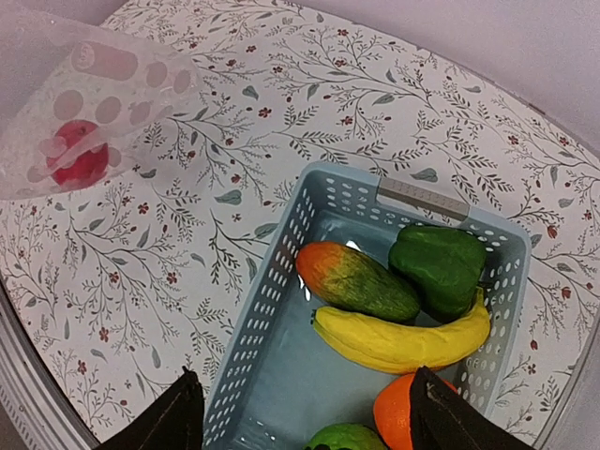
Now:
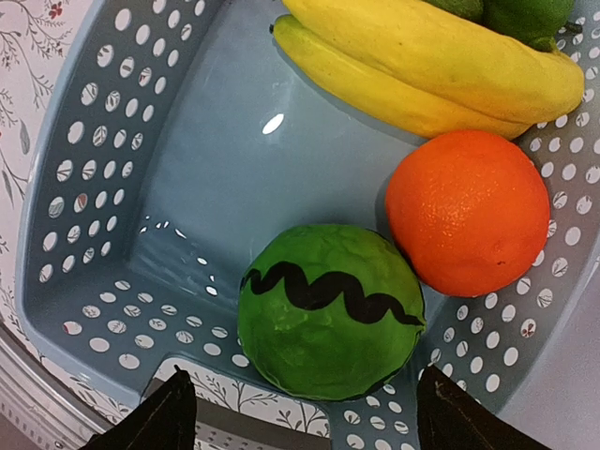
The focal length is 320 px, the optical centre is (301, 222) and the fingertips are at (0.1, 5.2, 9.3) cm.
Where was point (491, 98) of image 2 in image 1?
[417, 364]
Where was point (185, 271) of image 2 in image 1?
[266, 445]
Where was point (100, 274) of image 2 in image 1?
[219, 445]
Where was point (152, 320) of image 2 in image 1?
out of view
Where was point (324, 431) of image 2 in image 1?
out of view
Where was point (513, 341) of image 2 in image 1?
out of view
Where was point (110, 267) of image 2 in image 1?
[223, 441]
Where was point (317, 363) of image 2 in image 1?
out of view
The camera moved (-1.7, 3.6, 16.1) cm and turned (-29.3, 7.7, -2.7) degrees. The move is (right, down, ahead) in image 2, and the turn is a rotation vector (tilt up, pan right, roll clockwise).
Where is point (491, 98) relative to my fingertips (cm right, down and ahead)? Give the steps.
In image 1: (417, 364)
Lens distortion: too large to triangulate
Depth by eye ≈ 10.5 cm
Right of the camera ≈ 7.6 cm
Down from the camera ≈ -4.9 cm
From the fingertips = (right, down, depth) - fingertips = (7.6, -4.9, 10.5) - (0.1, 5.2, 9.3) = (7.5, -10.1, 1.2) cm
Is that point where the fingertips would close? no
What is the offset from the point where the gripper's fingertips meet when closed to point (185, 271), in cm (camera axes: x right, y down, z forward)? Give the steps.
In image 1: (266, 445)
Lens distortion: significant, but it mostly cancels in the depth
Corrected for the turn = (266, 445) rotated by (29.3, -7.7, 2.7) degrees = (226, 253)
Parallax in x = 226 - 185 = 41 px
Pixels from centre = 226 - 301 = -75 px
Depth = (focal length × move right - pixels from centre × move ahead) / parallax = (320 × (-1.7) - (-75) × 16.1) / 41 = (-544 - (-1207.5)) / 41 = 663.5 / 41 = 16.2 cm
Right of the camera ≈ -6.2 cm
Down from the camera ≈ 2.6 cm
From the fingertips = (right, down, depth) - fingertips = (-6.2, 2.6, 16.2) - (0.1, 5.2, 9.3) = (-6.3, -2.6, 6.9) cm
Is that point where the fingertips would close? no
